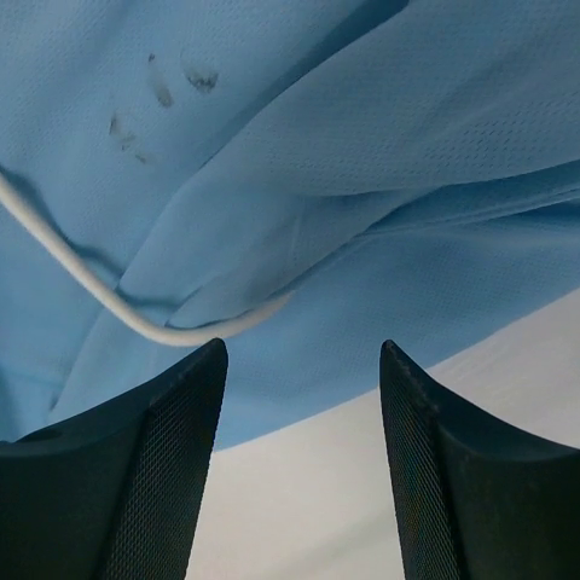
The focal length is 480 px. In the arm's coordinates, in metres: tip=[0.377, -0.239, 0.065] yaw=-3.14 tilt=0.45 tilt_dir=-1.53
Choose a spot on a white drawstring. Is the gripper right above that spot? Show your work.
White drawstring: pixel (51, 242)
Going straight down, the gripper lands at: (306, 291)
Gap right in the image ≈ -0.096 m
Gap up in the image ≈ 0.021 m
Image right, in the arm's axes = (cos(yaw), sin(yaw)) = (cos(-3.14), sin(-3.14)) = (-1.000, -0.002)
Image up, in the arm's axes = (-sin(yaw), cos(yaw)) = (0.002, -1.000)
Move = gap right · image right + gap up · image up = -0.096 · (-1.000, -0.002) + 0.021 · (0.002, -1.000) = (0.096, -0.021) m
Goal = tip + move = (0.377, -0.239) + (0.096, -0.021) = (0.473, -0.260) m
Distance to move = √(0.096² + (-0.021)²) = 0.098 m
Lined up (within 0.02 m)? 0.098 ≥ 0.02, so no
